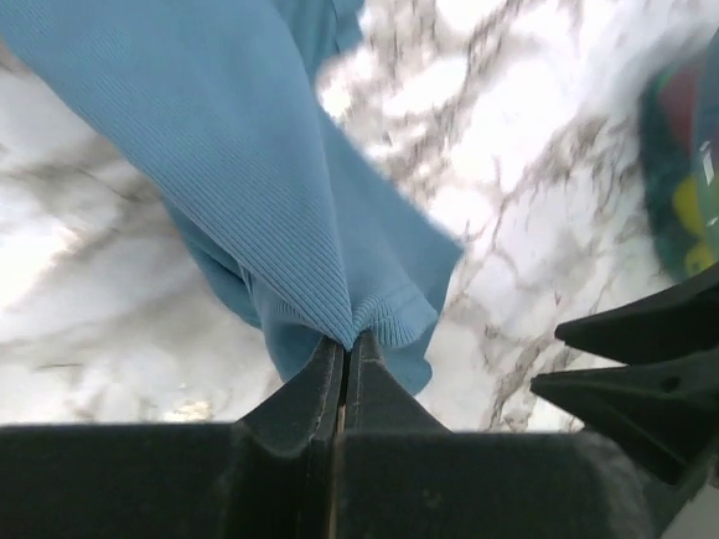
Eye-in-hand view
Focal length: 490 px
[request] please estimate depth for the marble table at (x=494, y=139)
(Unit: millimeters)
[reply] about 336 millimeters
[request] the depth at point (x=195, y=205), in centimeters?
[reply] about 16.6 centimeters
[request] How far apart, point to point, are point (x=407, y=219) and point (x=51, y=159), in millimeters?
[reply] about 181 millimeters
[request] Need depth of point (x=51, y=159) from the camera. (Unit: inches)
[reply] about 8.8 inches
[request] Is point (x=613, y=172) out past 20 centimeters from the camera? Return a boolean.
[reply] true
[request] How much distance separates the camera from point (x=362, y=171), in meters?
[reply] about 0.275 meters
